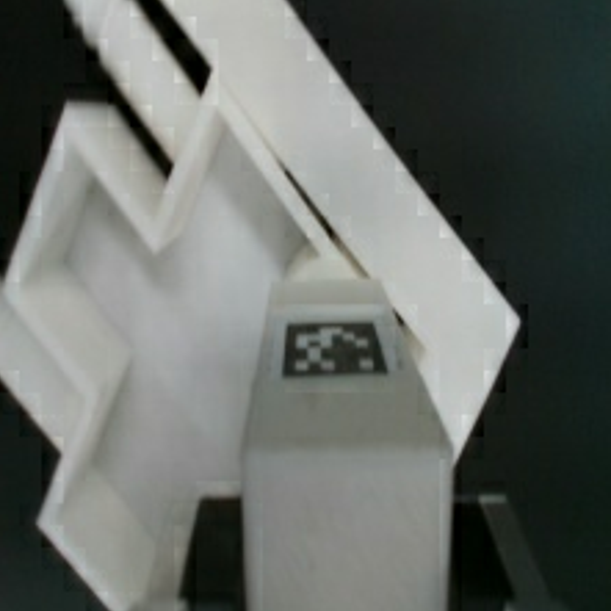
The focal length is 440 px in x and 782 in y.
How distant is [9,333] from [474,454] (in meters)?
0.166

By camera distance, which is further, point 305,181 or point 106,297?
point 106,297

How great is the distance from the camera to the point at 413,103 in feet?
0.492

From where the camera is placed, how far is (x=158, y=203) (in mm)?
143

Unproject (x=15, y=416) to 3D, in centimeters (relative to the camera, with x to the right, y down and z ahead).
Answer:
(-11.1, 2.4, 17.0)

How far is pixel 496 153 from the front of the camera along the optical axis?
0.151 meters

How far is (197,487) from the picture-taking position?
0.556ft

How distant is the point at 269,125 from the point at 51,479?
12.1 cm

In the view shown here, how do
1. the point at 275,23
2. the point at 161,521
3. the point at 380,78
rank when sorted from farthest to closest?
1. the point at 161,521
2. the point at 380,78
3. the point at 275,23

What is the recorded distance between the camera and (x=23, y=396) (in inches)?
5.88

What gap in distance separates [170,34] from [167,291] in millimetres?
50

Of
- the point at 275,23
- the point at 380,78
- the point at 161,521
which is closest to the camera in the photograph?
the point at 275,23

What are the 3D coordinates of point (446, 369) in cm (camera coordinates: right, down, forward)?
(4.3, 1.1, 13.3)

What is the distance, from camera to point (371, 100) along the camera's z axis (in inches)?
5.92

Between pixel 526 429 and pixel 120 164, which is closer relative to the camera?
pixel 120 164

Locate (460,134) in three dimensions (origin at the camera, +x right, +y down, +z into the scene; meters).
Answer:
(0.054, -0.033, 0.151)

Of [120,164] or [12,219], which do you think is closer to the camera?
[120,164]

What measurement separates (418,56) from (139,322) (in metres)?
0.113

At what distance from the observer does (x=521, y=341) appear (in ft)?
0.523

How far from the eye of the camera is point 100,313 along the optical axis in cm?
16.2

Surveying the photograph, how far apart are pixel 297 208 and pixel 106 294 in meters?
0.079

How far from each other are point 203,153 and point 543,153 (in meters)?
0.115

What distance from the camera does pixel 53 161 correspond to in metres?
0.131
